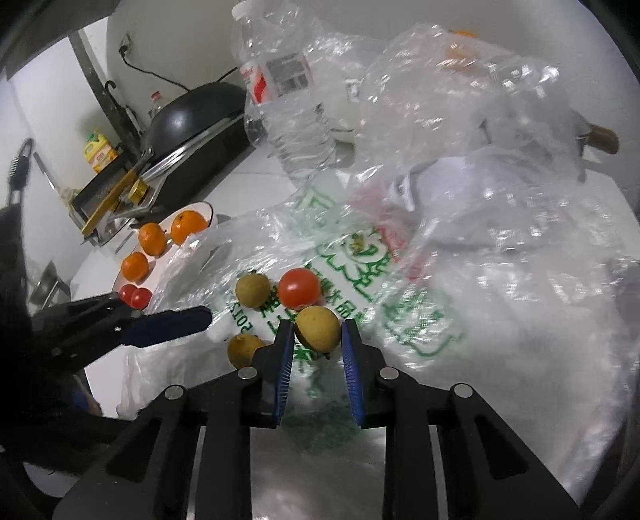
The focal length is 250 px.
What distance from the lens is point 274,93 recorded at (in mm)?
186

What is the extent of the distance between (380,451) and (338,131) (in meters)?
0.312

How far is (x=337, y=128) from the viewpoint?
10.64 inches

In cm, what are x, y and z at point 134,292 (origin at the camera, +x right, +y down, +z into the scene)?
(-19.2, 3.3, 20.7)

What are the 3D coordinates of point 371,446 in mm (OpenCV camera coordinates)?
(27, 89, 92)

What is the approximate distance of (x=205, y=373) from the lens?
15.2 cm

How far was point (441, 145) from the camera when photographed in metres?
0.119

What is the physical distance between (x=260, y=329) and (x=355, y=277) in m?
0.076

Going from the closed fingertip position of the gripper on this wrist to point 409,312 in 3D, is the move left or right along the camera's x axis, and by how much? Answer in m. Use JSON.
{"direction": "right", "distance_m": 0.053}

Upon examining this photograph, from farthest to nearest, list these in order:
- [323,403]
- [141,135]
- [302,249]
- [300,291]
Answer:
[141,135]
[302,249]
[300,291]
[323,403]

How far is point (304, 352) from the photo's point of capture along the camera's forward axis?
0.470 feet

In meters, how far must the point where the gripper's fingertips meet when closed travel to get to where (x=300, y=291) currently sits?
0.030

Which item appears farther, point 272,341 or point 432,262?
point 272,341

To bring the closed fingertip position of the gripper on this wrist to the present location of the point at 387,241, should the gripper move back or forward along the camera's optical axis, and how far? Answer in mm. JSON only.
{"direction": "forward", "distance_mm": 41}

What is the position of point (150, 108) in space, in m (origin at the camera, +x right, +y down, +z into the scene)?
(-0.690, -0.636, 0.700)

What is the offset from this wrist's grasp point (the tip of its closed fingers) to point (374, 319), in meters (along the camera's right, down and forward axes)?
(0.033, -0.002, 0.011)

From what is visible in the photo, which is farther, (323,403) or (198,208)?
(198,208)

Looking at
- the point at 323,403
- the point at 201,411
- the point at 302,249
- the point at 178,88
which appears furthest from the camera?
the point at 178,88

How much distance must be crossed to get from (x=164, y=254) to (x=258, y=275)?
0.653 feet

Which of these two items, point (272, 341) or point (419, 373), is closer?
point (419, 373)

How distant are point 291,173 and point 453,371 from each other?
247 millimetres

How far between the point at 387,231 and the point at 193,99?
0.498 m

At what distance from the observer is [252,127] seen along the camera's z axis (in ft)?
1.137

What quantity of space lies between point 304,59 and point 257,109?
0.237ft

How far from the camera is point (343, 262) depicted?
17.9 centimetres

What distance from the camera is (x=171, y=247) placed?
286mm

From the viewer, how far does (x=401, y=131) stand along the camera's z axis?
0.440ft
